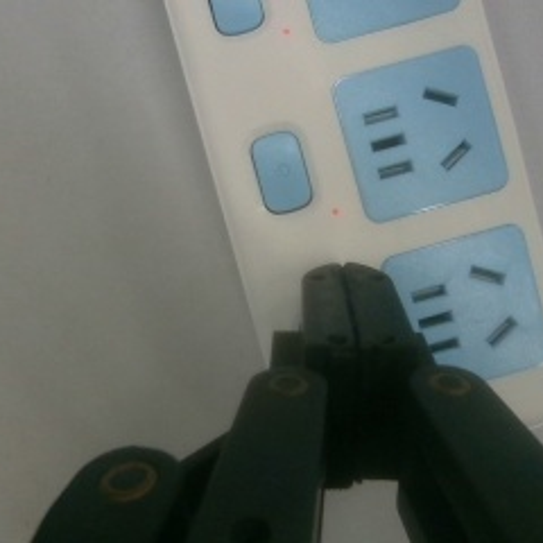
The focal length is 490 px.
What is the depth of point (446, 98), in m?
0.112
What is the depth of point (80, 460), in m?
0.144
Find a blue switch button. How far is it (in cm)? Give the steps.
Position in the image: (277, 159)
Edges: (272, 134), (291, 210)
Size in the image = sqrt((291 - 272)**2 + (210 - 134)**2) = 78 px
True size ~ 1.8 cm
Depth = focal length * true size / size in the image = 490 * 1.8 / 78 = 11.3 cm
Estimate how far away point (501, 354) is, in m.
0.114
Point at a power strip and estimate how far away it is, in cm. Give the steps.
Position in the image: (349, 100)
Edges: (235, 243), (523, 166)
Size in the image = sqrt((523 - 235)**2 + (243 - 166)**2) = 298 px
True size ~ 6.9 cm
Depth = focal length * true size / size in the image = 490 * 6.9 / 298 = 11.3 cm
